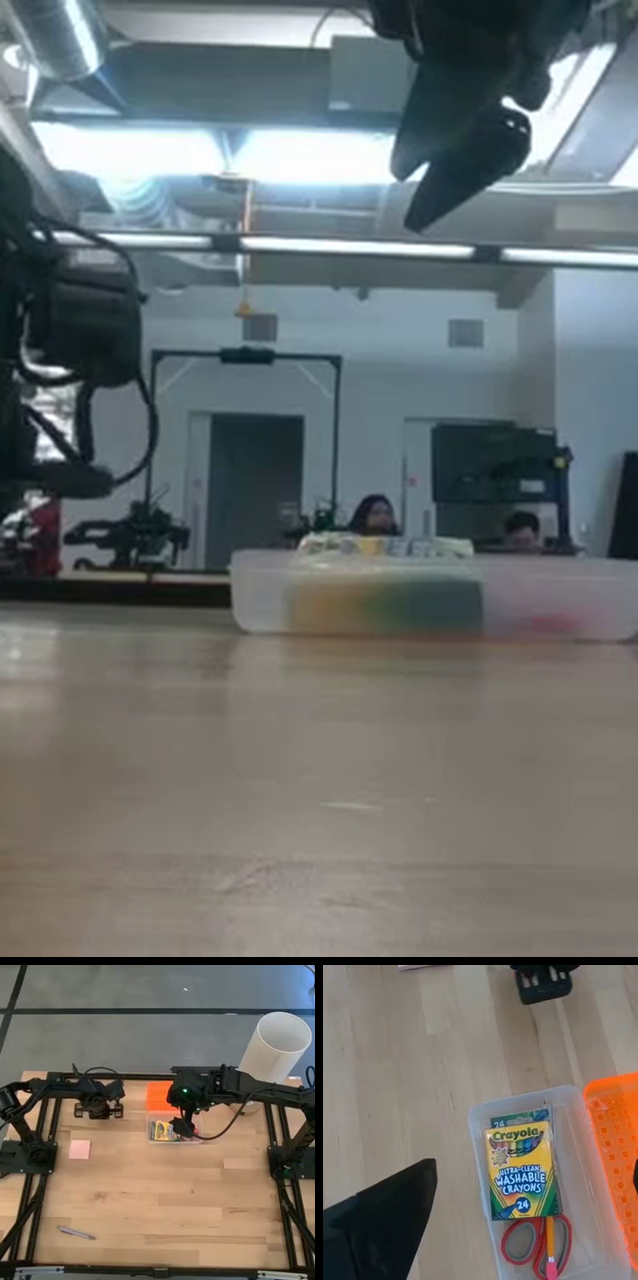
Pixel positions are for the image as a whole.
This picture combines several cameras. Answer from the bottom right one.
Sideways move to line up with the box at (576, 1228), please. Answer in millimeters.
67mm to the right or so.
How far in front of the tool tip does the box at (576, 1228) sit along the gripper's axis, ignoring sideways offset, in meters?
It's 0.164m.
